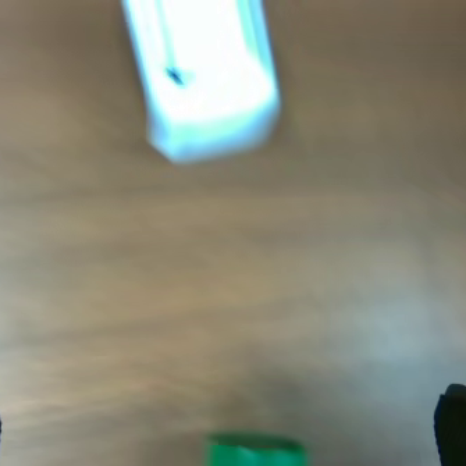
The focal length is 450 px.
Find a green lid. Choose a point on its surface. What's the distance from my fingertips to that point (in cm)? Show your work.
Where the fingertips would meet: pixel (214, 411), depth ≈ 9.5 cm
Green lid: pixel (256, 463), depth ≈ 27.1 cm
Forward = object depth - fingertip depth = 27.1 - 9.5 = 17.6 cm
Right of the fingertips ≈ 2.3 cm
Down from the fingertips ≈ 9.4 cm
Distance = √(forward² + right² + down²) = √(17.6² + 2.3² + 9.4²) = 20.1 cm
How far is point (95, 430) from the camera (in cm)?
31.2
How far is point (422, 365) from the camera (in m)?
0.382
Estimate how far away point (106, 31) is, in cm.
38.1
